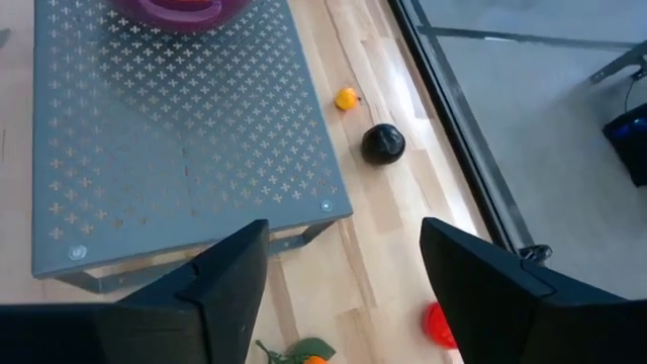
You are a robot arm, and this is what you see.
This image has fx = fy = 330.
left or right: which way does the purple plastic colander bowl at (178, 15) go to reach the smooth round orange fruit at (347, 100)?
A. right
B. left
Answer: A
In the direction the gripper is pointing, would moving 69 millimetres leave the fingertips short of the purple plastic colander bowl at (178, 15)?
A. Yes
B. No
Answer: A
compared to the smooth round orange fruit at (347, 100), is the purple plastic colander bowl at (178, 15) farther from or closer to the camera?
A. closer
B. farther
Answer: A
